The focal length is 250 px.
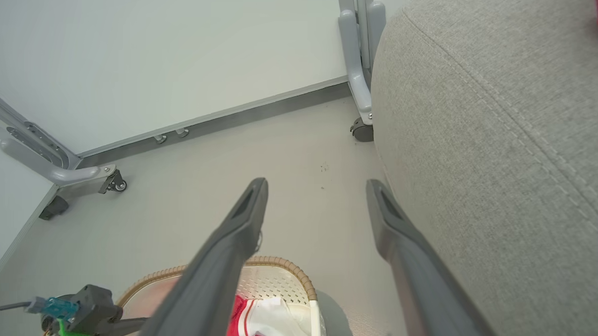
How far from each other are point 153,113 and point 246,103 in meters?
0.29

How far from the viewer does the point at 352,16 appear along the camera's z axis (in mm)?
589

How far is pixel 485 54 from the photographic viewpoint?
17.6cm

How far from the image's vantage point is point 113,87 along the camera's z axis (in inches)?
27.88

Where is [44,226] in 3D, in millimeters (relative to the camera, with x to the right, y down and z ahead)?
(-859, 198, 803)

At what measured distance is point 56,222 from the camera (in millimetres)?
801

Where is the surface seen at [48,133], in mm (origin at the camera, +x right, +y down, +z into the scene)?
(-827, -116, 809)

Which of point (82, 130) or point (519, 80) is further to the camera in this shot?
point (82, 130)

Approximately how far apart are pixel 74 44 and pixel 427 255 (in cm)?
88.0

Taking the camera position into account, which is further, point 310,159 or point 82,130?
point 82,130

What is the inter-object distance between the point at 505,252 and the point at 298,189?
486 millimetres

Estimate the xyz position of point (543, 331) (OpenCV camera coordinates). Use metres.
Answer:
(0.123, 0.082, 0.106)

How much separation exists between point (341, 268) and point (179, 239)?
408 mm

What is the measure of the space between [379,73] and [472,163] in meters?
0.21

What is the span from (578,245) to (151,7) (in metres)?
0.78

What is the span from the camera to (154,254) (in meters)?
0.60

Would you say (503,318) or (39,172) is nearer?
(503,318)

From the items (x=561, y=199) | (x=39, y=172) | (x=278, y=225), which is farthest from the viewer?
(x=39, y=172)

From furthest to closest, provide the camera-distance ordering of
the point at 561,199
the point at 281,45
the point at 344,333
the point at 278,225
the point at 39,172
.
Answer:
the point at 39,172, the point at 281,45, the point at 278,225, the point at 344,333, the point at 561,199

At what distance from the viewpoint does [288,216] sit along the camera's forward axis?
55.7cm

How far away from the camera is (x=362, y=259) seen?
0.45 metres

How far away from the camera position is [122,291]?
1.816 feet

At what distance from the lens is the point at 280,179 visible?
63.7 cm
